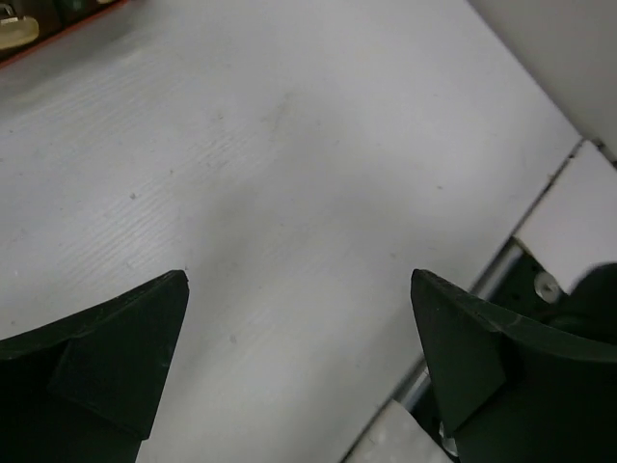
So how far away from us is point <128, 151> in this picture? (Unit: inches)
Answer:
10.6in
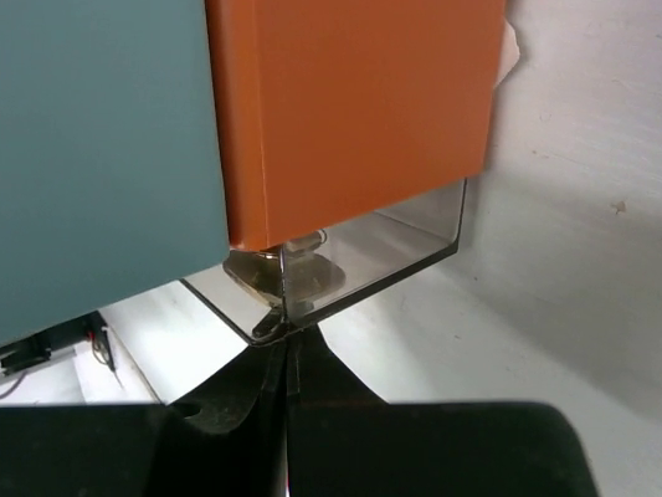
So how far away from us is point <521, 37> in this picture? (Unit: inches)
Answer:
4.5in
